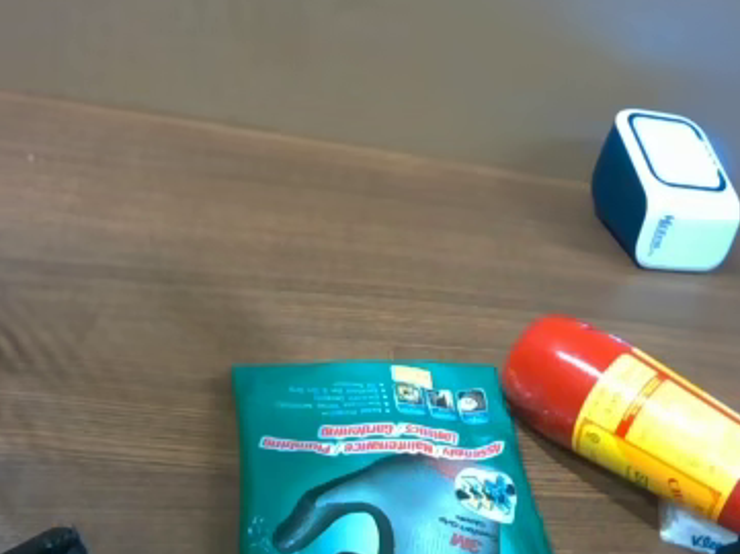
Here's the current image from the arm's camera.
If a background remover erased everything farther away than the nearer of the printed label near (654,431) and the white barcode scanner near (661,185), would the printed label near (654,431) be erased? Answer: No.
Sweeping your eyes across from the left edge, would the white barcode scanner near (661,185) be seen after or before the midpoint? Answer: After.
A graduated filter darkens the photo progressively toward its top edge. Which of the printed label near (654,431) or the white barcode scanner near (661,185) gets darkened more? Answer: The white barcode scanner.
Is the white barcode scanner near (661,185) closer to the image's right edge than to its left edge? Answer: Yes.
